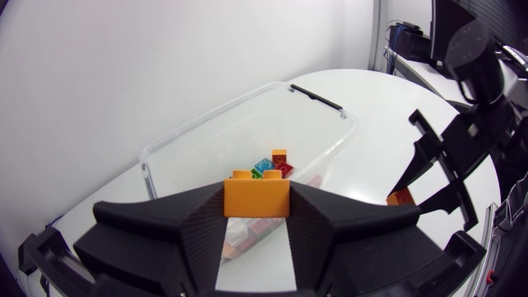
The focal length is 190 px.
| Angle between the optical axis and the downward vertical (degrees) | 45 |
